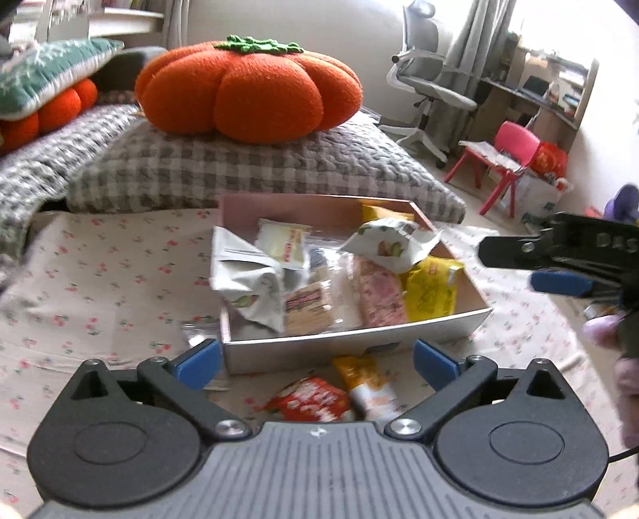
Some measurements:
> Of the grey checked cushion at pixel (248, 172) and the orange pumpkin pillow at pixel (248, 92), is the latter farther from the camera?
No.
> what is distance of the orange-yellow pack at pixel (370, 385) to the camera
About 202 millimeters.
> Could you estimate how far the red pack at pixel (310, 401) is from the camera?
About 184 millimeters.
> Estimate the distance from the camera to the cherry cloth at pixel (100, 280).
About 251 millimeters.
